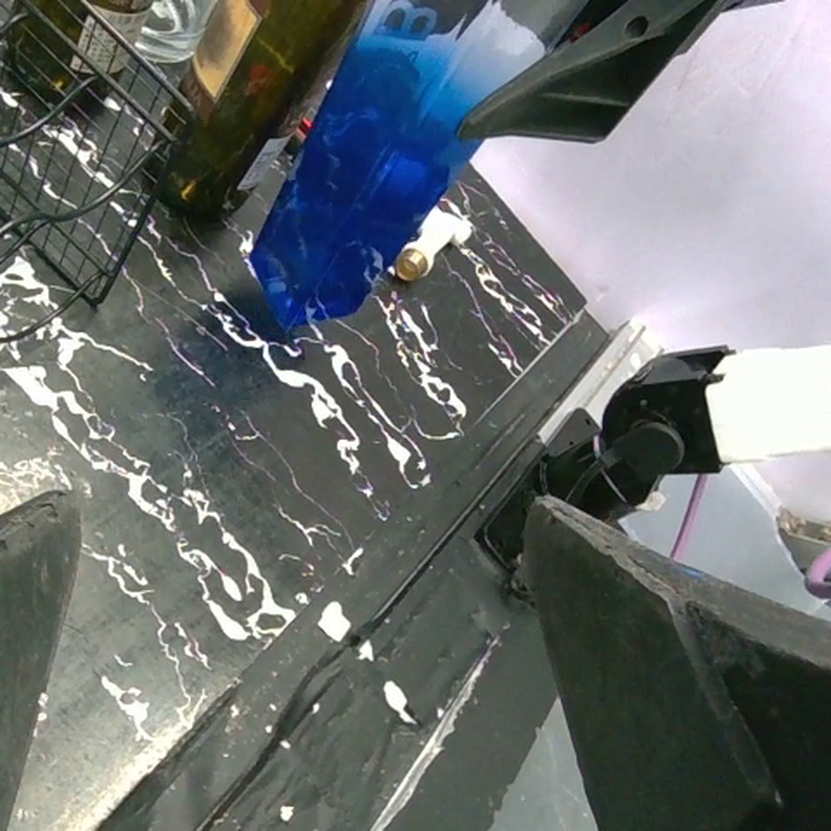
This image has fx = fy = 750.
Does the bottle @ (272,44) appear somewhere other than left of the photo's centre?
No.

Would you be wrong to say the bottle @ (272,44) is in neither the centre nor the left of the picture?
Yes.

